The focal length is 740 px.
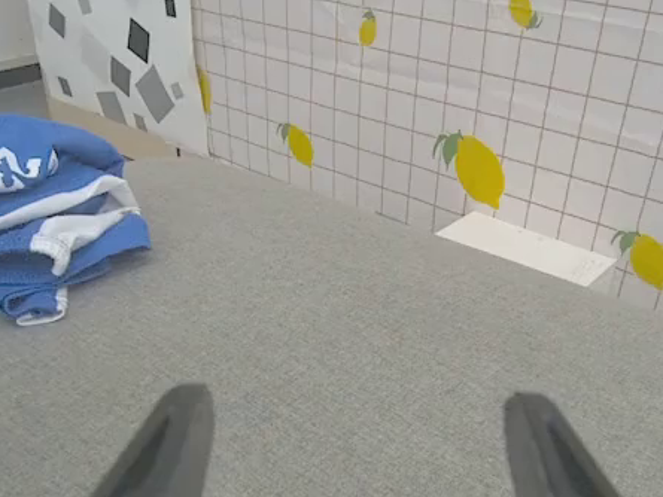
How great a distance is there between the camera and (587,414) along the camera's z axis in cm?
33.1

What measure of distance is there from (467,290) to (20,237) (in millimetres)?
253

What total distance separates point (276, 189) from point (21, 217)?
0.711 ft

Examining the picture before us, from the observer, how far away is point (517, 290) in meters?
0.436

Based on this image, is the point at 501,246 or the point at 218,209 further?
the point at 501,246

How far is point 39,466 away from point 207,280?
161 mm

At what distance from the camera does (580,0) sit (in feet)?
2.863

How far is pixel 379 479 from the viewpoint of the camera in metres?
0.290

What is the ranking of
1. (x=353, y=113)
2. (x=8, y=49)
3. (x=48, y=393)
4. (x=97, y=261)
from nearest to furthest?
(x=48, y=393)
(x=97, y=261)
(x=353, y=113)
(x=8, y=49)

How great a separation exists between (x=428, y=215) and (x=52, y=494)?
2.859 ft

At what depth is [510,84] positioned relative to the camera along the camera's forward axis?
96.1 centimetres

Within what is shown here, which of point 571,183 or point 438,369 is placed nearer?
point 438,369

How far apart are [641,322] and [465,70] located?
0.647 m

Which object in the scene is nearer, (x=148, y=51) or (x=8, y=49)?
(x=148, y=51)

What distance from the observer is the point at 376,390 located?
343 mm

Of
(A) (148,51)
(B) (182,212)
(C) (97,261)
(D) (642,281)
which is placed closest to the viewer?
(C) (97,261)

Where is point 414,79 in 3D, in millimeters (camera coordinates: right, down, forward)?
(119, -231, 1055)

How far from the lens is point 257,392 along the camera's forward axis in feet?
1.115

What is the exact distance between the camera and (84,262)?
0.423m

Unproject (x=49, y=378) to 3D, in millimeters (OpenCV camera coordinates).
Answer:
(-135, 63, 352)

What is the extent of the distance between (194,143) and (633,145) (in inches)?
32.49

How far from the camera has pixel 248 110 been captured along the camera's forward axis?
130.0cm

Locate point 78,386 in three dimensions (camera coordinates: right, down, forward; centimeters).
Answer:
(-12.0, 6.6, 34.7)
